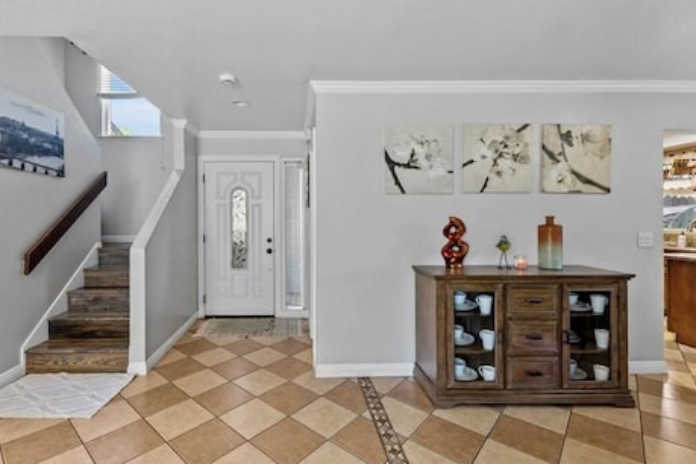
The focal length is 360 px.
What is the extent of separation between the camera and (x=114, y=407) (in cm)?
230

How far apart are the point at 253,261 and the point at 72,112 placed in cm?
246

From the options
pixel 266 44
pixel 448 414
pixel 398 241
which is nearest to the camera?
pixel 266 44

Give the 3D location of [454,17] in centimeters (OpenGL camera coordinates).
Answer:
(53, 112, -193)

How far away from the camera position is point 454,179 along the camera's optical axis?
3023 millimetres

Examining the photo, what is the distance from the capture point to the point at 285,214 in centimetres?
443

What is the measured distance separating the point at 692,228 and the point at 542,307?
4186 mm

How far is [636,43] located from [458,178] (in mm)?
1279

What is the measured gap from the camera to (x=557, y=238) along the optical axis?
114 inches

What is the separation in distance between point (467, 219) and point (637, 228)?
137cm

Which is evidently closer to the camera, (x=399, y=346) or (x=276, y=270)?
(x=399, y=346)

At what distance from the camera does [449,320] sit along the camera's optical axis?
255cm

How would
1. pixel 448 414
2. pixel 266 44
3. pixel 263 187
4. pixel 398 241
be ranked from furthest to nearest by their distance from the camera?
pixel 263 187 > pixel 398 241 > pixel 448 414 > pixel 266 44

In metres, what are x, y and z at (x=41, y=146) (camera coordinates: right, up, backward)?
(-2.61, 0.73, -2.74)

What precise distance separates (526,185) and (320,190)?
1.64m

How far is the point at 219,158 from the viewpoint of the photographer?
4.21 metres

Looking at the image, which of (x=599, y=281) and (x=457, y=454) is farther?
(x=599, y=281)

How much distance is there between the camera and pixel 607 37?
2.29 metres

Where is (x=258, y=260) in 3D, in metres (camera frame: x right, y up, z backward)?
(-1.14, -0.34, -4.41)

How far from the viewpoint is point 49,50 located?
281cm

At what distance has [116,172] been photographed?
4.47 m

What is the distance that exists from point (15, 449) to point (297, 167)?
11.4 feet
